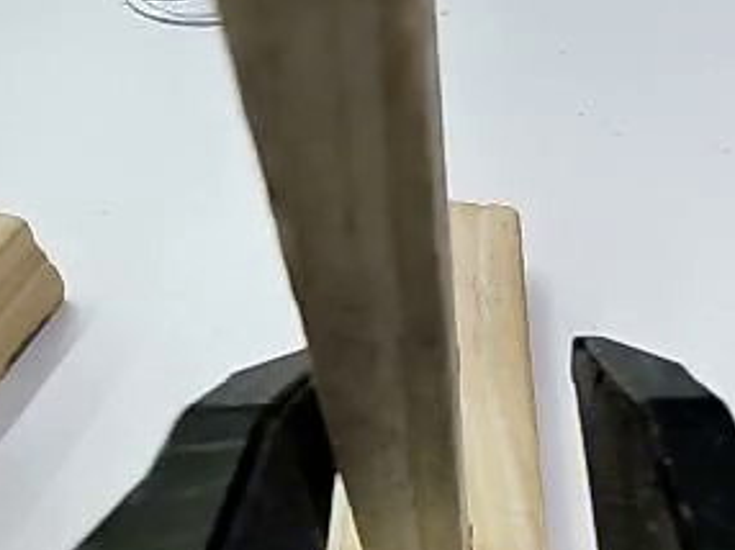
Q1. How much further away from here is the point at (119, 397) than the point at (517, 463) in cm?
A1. ~3.5 centimetres.

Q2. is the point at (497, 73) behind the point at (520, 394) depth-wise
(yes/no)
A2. Yes.

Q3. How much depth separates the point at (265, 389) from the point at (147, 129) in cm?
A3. ~17.4 centimetres.

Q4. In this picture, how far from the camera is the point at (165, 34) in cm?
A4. ~30.1 centimetres.

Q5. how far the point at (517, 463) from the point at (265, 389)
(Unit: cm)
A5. ~7.9 centimetres.

